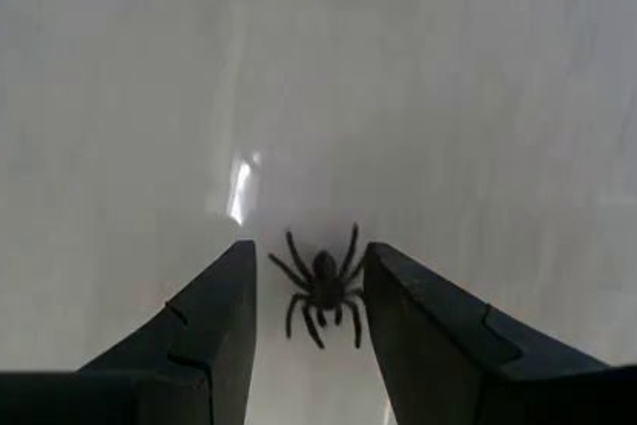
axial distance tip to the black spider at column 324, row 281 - 3cm
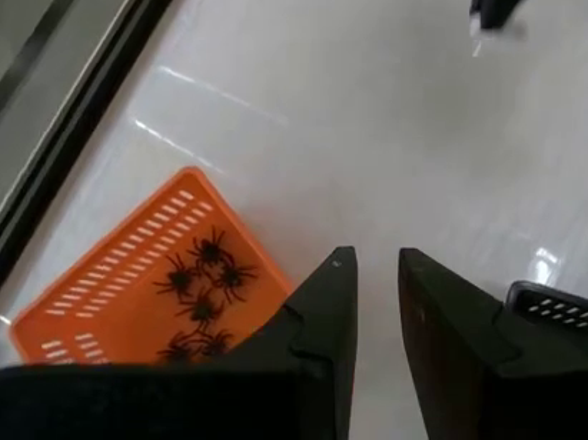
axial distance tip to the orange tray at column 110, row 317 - 18cm
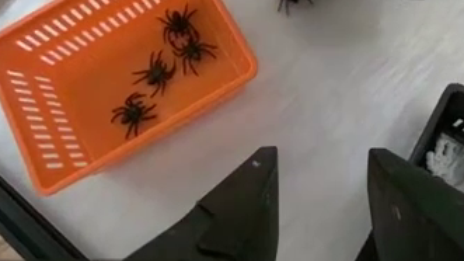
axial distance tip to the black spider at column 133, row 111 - 21cm
